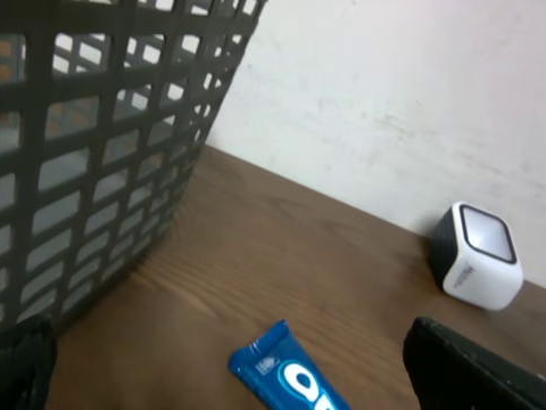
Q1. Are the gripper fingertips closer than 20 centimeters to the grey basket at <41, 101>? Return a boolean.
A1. True

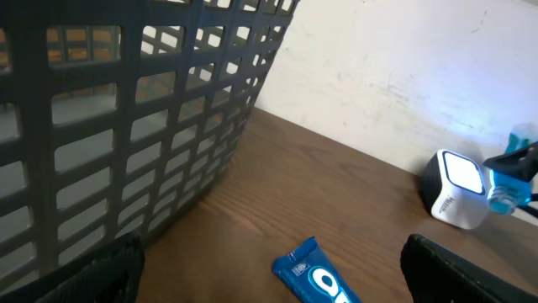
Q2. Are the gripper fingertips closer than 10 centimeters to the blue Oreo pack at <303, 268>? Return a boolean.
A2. False

